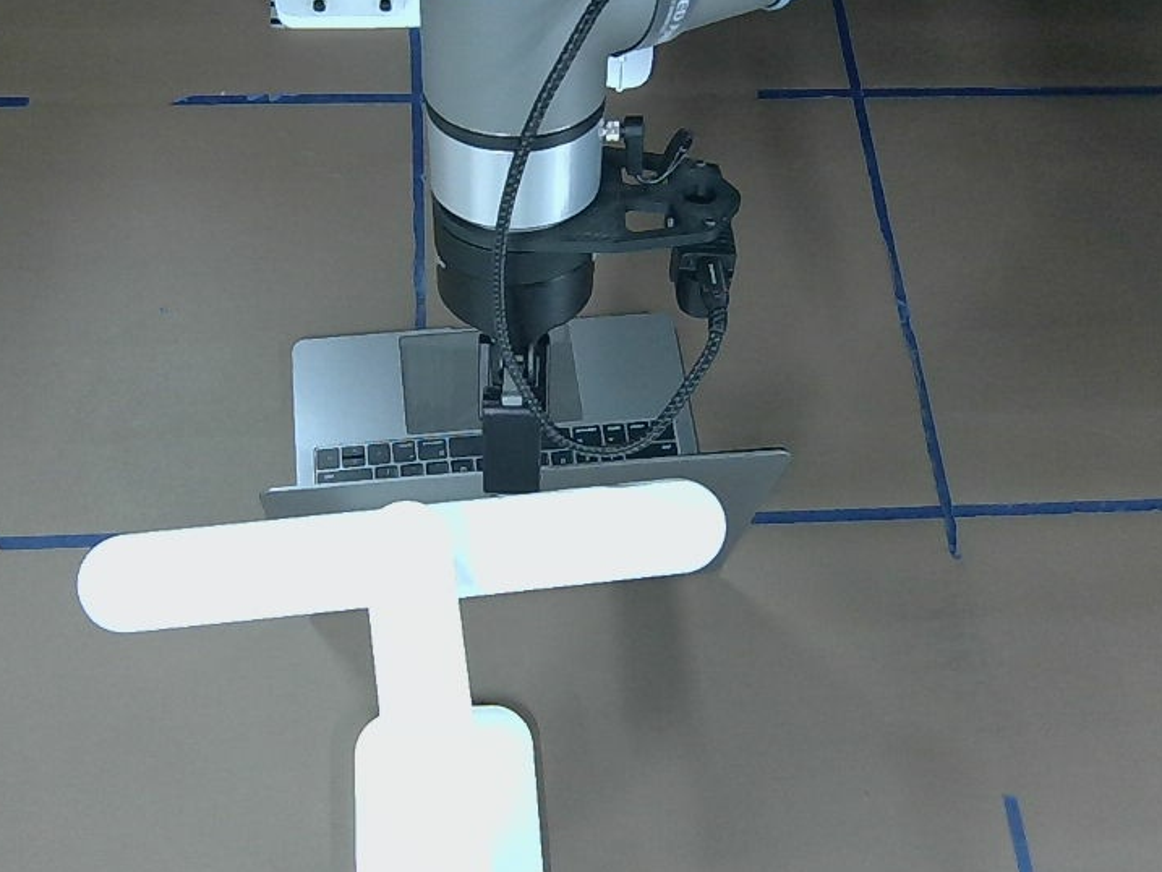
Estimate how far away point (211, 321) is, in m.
0.90
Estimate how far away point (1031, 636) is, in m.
0.82
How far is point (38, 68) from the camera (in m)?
1.00
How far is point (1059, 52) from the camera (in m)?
1.06
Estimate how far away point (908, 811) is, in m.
0.77
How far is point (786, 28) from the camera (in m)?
1.05
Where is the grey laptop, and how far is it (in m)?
(391, 418), 0.861 m
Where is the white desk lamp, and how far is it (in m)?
(452, 795), 0.435 m
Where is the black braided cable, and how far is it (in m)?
(498, 252), 0.483 m
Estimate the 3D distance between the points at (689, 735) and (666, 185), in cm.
43.9
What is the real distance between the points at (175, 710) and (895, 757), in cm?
50.2
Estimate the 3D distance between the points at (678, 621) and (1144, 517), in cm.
38.1
